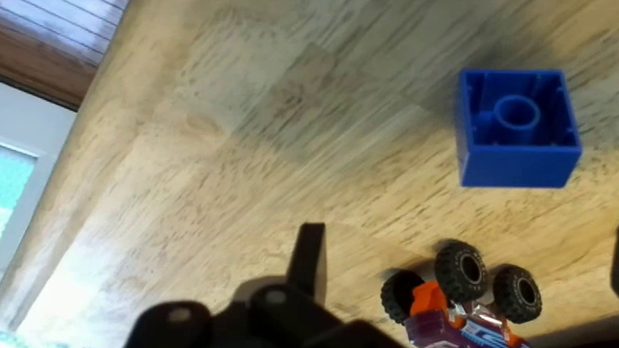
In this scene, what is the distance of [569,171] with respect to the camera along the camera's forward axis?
0.147m

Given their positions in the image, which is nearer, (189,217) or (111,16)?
(189,217)

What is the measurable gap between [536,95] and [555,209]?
0.279ft

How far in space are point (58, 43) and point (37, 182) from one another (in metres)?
0.384

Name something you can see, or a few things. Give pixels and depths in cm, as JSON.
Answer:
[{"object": "butcher-block table", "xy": [230, 151], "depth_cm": 21.0}, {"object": "toy monster truck", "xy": [460, 330], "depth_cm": 24.2}, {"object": "blue building block", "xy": [519, 129], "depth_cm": 14.6}]

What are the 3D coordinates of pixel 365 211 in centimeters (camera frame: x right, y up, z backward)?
(2.5, -1.7, -23.7)

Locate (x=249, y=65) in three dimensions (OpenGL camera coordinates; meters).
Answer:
(-0.019, 0.034, -0.172)

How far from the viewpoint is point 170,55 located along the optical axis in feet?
0.568

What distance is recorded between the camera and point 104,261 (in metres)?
0.301

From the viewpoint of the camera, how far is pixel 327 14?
0.501 feet

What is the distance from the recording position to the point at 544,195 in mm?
214

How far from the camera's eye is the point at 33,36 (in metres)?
1.492

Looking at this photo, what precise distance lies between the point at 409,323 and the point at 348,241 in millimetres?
49

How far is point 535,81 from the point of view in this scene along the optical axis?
6.10 inches

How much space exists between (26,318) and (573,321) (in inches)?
14.25

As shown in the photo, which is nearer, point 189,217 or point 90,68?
point 189,217

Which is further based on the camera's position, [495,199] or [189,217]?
[189,217]

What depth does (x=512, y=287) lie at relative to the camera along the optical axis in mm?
258
